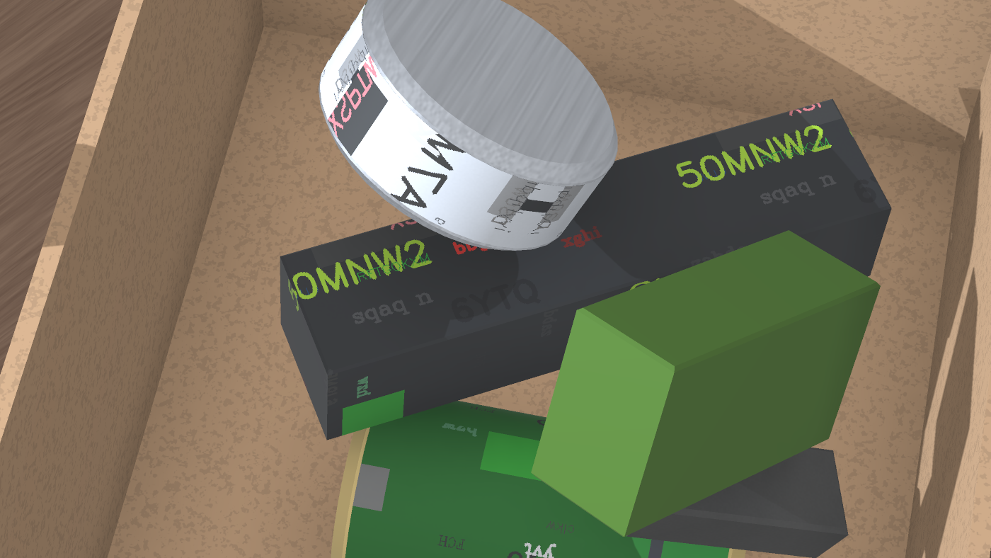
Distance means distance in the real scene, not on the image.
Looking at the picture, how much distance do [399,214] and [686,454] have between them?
0.231 meters

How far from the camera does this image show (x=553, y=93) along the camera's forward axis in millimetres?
811

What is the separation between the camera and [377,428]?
0.840 m

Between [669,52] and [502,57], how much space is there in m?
0.158

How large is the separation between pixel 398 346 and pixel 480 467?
50 millimetres

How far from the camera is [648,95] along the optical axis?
98.1 centimetres

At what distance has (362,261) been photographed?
32.44 inches

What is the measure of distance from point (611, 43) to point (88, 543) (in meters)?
0.253

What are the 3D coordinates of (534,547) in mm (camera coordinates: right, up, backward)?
(12, -79, -828)

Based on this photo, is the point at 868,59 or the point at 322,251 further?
the point at 868,59

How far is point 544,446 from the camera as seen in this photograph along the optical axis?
0.757 m

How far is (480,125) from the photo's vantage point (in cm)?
77.6

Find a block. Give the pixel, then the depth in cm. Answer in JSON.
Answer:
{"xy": [702, 379], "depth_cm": 73.6}

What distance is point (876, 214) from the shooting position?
2.776ft

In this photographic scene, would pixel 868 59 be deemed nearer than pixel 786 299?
No

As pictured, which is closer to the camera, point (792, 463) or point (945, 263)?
point (792, 463)

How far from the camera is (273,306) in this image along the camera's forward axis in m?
0.935

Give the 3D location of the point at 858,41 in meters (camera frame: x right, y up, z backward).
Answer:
(0.121, 0.079, -0.930)
